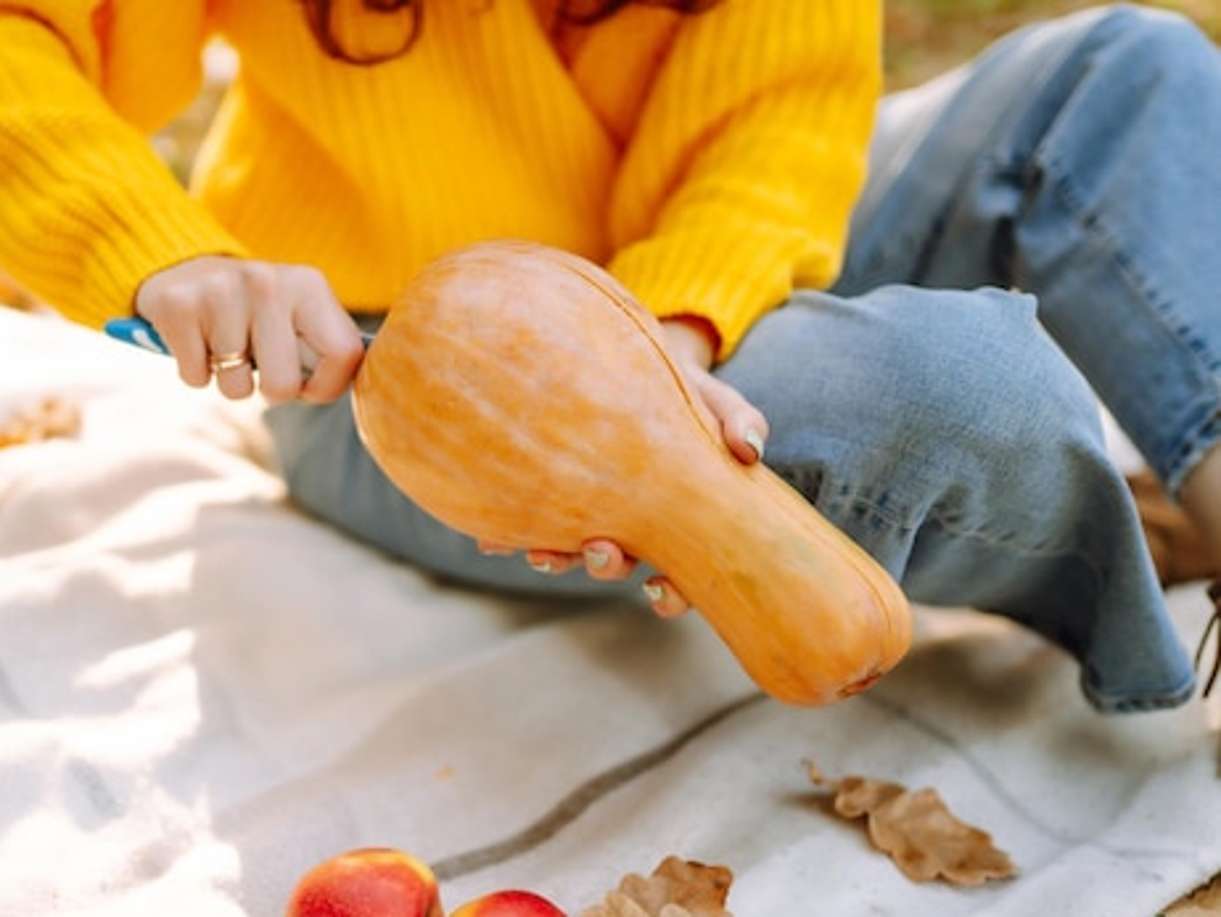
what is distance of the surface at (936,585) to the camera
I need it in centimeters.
The depth is 123 centimeters.
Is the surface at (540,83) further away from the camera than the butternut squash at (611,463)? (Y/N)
Y
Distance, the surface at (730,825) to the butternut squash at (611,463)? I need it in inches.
They're about 10 inches apart.
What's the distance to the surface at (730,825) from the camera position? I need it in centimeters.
Around 121 centimeters.
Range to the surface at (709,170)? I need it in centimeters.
The surface at (709,170) sits about 127 centimeters away.
